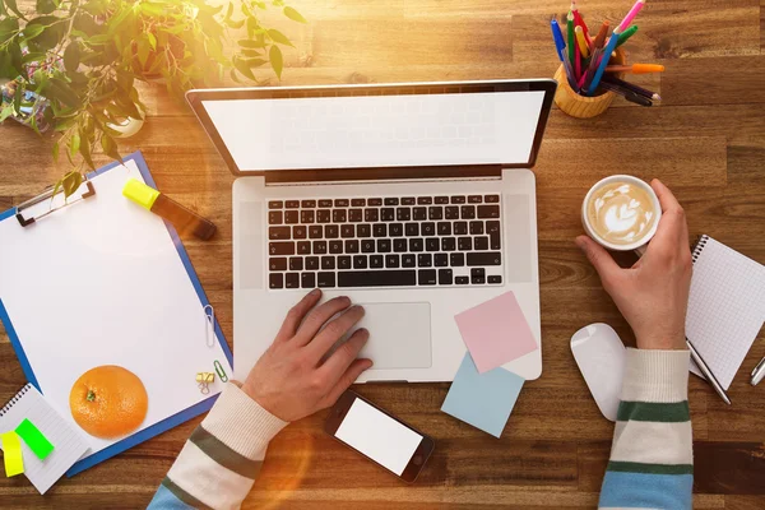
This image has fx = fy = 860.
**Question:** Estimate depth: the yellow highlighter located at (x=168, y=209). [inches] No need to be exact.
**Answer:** 41

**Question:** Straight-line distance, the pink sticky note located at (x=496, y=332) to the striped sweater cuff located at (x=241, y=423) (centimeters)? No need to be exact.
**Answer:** 32

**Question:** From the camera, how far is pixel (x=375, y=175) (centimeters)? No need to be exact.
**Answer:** 101

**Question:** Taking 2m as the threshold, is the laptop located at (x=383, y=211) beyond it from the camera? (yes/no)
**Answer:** no

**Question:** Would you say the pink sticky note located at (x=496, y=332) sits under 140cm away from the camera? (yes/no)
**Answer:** yes

